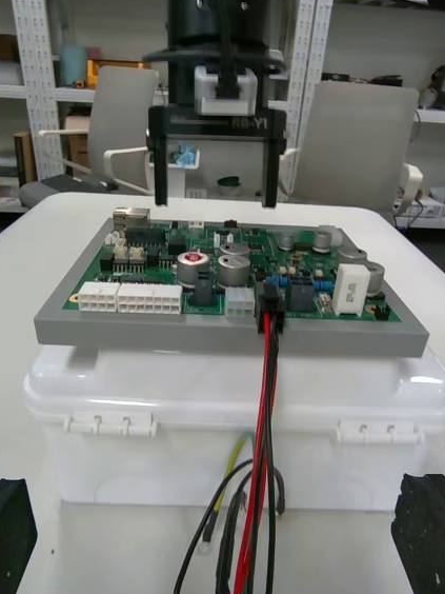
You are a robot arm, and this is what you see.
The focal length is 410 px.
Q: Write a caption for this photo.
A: A robot gripper hangs behind a green circuit board with red and black wires plugged into it.
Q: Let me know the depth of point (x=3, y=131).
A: 272.5 cm
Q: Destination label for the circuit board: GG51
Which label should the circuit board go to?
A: GG51
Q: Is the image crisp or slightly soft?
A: Slightly soft
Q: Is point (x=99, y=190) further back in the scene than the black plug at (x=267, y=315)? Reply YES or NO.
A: YES
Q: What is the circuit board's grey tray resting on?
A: A white plastic box
